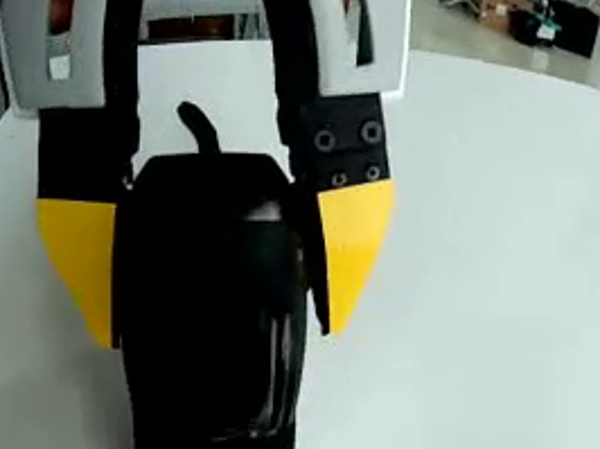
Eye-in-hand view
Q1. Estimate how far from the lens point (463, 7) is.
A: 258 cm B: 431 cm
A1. B

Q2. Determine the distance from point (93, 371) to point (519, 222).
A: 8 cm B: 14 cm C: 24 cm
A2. C

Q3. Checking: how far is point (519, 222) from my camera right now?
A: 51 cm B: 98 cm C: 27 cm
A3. C

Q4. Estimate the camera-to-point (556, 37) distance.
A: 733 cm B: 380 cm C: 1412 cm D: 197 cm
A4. B

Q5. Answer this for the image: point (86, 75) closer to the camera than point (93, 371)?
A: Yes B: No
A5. A

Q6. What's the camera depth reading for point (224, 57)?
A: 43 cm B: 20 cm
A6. A

